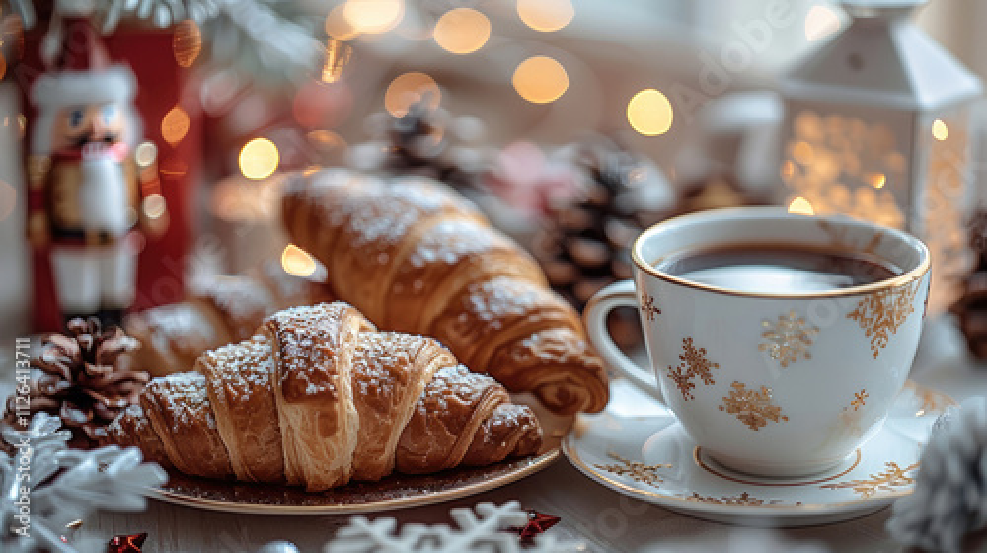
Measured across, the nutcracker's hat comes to 4.1cm.
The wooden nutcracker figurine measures 5.2cm across.
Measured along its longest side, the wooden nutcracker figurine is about 12.3cm.
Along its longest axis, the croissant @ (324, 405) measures 14.6cm.
